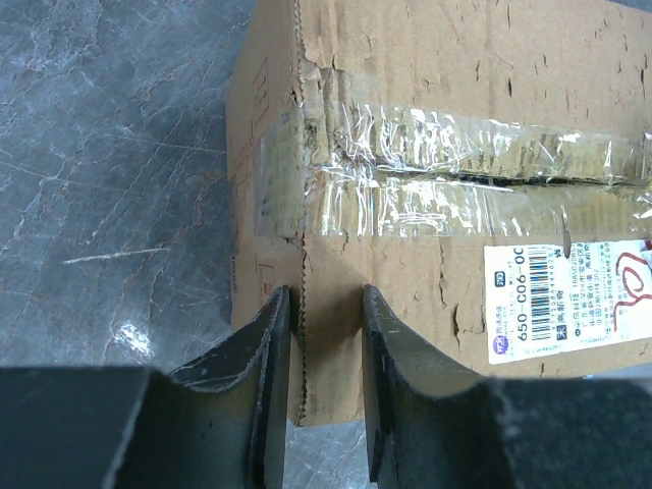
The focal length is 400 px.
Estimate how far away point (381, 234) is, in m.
0.147
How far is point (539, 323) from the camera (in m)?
0.177
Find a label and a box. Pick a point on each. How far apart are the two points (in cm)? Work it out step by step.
Label: pixel (551, 305), depth ≈ 18.0 cm
Box: pixel (409, 137), depth ≈ 15.2 cm
Gap across the image ≈ 9.8 cm
Depth gap = 18.0 − 15.2 = 2.8 cm
Distance = √(gap across the image² + depth gap²) = √(9.8² + 2.8²) = 10.2 cm
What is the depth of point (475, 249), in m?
0.165
